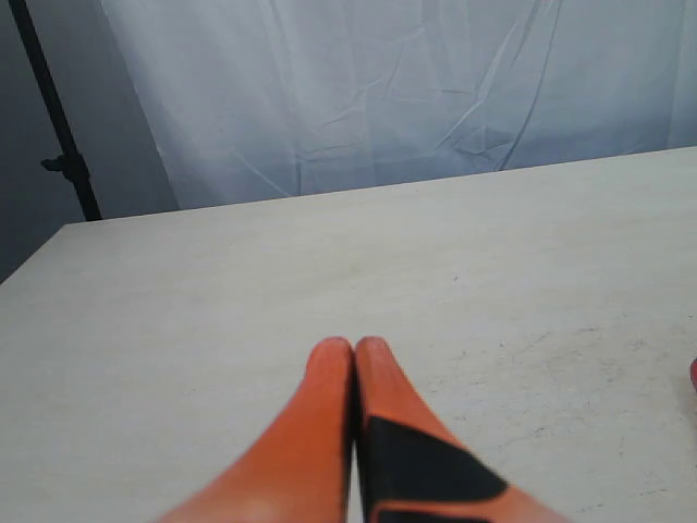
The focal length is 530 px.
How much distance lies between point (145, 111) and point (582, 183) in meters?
0.555

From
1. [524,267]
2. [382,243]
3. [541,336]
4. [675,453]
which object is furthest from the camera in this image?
[382,243]

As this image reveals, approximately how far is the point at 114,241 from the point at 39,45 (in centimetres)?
25.7

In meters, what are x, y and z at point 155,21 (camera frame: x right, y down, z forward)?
(-0.233, -0.262, 0.658)

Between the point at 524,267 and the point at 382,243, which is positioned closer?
the point at 524,267

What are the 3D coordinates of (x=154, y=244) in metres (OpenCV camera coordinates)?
(-0.223, 0.009, 0.622)

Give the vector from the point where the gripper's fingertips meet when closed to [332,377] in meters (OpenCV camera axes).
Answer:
(-0.004, -0.007, -0.024)

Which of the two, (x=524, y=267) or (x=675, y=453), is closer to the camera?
(x=675, y=453)

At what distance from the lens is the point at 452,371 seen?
1.244 feet

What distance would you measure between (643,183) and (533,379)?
1.115 ft

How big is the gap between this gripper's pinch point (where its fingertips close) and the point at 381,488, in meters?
0.054

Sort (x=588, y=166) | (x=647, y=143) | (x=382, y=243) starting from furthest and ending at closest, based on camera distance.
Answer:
(x=647, y=143), (x=588, y=166), (x=382, y=243)

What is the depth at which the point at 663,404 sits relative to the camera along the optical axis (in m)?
0.330

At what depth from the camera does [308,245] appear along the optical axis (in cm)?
56.9

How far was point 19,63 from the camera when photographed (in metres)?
0.717

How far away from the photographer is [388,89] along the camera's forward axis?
2.259ft

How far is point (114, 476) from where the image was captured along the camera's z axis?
0.341m

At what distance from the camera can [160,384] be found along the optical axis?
0.410 metres

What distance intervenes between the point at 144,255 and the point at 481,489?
59.1cm

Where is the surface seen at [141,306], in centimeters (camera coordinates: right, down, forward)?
(-19.4, 6.6, 50.9)

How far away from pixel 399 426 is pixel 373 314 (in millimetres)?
371

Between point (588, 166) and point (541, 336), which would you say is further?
point (588, 166)

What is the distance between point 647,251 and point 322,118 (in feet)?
1.357

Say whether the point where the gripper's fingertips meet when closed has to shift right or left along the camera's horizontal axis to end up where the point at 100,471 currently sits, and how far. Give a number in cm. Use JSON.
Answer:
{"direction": "left", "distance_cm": 15.9}

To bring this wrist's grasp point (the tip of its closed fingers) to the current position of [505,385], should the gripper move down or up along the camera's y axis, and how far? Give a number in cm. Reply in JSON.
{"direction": "down", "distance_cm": 6.7}

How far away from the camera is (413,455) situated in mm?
73

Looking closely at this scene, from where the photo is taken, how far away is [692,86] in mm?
678
